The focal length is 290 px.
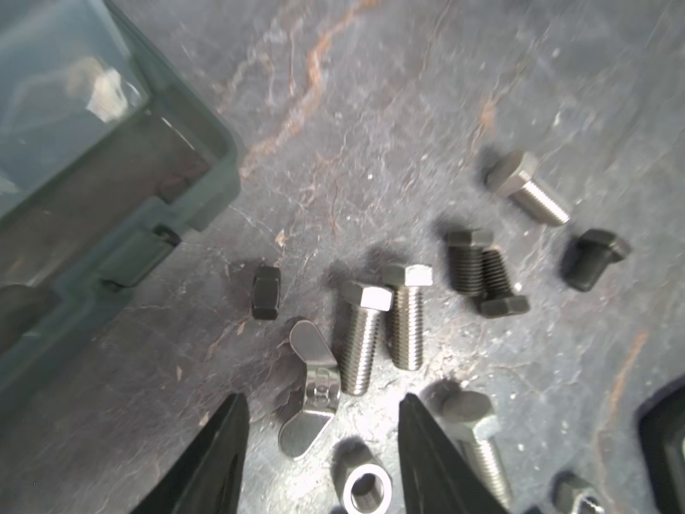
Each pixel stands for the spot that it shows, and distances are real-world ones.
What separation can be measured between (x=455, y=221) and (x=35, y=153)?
20.3 centimetres

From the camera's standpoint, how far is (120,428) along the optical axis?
123 mm

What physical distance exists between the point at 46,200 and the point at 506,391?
252 mm

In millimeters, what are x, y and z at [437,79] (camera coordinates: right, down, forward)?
(59, -105, 184)

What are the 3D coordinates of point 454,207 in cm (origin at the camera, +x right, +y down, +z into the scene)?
(6.6, -2.8, 17.8)

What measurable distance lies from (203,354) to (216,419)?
0.202ft

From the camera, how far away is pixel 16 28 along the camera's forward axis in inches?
2.95

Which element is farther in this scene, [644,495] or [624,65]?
[624,65]

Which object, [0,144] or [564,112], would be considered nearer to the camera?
[0,144]

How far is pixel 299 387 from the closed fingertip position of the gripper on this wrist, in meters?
0.054

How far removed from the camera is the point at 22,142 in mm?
97

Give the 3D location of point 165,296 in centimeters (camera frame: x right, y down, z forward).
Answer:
(-8.5, 1.8, 13.2)

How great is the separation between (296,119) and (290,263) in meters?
0.076

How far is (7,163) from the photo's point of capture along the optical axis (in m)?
0.097

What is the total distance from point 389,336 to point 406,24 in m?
0.180

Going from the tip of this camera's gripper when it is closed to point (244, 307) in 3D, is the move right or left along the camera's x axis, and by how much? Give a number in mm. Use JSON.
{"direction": "left", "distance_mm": 41}

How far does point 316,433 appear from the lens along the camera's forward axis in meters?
0.131

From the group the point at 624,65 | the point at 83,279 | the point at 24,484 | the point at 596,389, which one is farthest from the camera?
the point at 624,65

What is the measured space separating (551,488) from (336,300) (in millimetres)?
159

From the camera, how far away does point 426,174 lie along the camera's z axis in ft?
0.574

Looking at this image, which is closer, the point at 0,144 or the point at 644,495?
the point at 0,144

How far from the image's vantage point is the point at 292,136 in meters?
0.155

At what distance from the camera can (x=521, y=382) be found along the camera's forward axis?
178 millimetres

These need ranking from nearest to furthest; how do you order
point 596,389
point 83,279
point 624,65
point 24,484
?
point 83,279, point 24,484, point 596,389, point 624,65

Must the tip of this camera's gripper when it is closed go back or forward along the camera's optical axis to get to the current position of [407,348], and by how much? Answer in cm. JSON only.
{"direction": "forward", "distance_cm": 5.3}

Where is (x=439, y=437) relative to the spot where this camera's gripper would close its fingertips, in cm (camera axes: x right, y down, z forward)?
(3.2, -0.6, -2.1)

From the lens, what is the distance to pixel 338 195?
15.9cm
